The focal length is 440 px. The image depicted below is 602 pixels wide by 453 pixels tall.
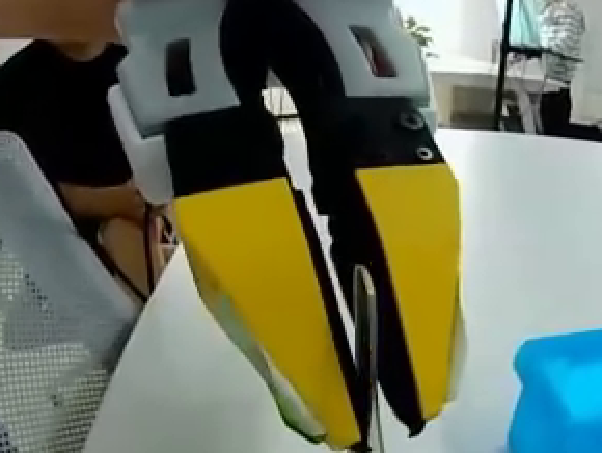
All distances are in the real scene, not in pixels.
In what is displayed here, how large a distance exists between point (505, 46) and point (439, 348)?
6.395 ft

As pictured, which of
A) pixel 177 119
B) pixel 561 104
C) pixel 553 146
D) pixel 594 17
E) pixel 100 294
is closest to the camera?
pixel 177 119

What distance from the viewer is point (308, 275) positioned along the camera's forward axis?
2.87 inches

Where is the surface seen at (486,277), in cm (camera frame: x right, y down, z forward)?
(12.8, 3.3, 28.4)

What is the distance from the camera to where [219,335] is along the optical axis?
25.1 centimetres

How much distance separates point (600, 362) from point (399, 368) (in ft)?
0.430

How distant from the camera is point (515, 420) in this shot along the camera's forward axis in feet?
0.480

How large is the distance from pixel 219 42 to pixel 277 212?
0.180ft

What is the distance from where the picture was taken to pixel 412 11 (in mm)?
3528

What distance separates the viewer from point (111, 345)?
26.1 cm

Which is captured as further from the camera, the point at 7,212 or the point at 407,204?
the point at 7,212

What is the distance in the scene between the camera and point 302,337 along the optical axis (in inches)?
2.73

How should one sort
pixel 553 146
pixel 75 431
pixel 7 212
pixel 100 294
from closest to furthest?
pixel 75 431 < pixel 7 212 < pixel 100 294 < pixel 553 146

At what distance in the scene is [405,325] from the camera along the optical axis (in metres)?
0.072

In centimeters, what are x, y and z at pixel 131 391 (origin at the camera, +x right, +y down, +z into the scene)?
(-9.4, 8.3, 21.3)

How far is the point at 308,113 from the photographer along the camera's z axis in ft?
0.345

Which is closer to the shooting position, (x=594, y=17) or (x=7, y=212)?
(x=7, y=212)

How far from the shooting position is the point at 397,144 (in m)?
0.090

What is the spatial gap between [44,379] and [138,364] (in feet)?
0.191

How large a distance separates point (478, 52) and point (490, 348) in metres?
4.031

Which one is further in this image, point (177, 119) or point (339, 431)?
point (177, 119)

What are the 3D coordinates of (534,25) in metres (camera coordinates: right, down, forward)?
(0.925, -0.916, 1.552)
